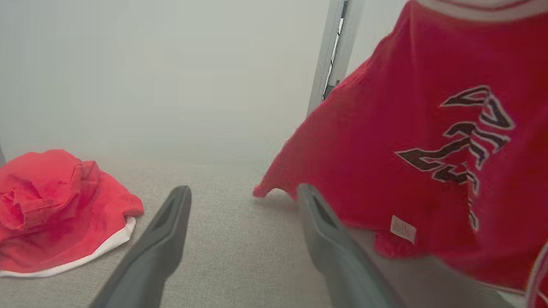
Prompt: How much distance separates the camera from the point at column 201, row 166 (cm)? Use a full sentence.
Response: The point at column 201, row 166 is at a depth of 44.2 centimetres.

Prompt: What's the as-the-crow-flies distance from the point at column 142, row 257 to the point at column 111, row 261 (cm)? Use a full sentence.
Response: Taking depth into account, the point at column 142, row 257 and the point at column 111, row 261 are 20.9 centimetres apart.

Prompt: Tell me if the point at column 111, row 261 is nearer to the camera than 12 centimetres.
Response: no

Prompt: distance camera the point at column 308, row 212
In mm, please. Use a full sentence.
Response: The camera sees the point at column 308, row 212 at a depth of 91 millimetres.

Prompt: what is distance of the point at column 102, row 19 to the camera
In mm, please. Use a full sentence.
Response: In camera coordinates, the point at column 102, row 19 has a depth of 614 millimetres.

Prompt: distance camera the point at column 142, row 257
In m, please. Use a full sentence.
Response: The distance between the lens and the point at column 142, row 257 is 0.065 metres.

